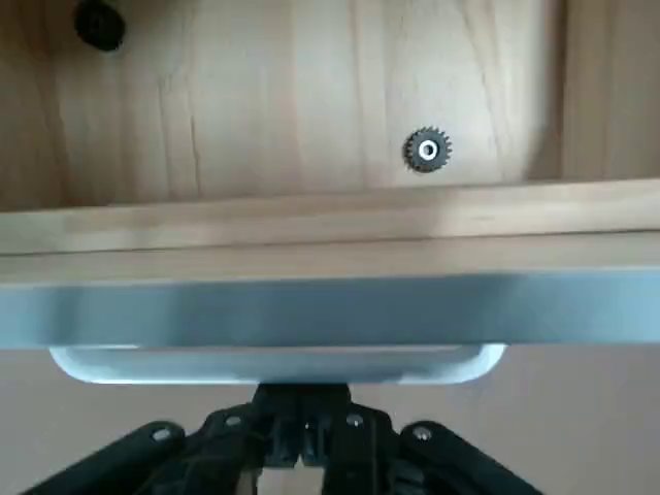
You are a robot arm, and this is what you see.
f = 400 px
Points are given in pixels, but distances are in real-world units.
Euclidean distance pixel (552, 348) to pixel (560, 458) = 119 mm
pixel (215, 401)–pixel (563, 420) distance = 361 mm
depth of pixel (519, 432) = 402 mm
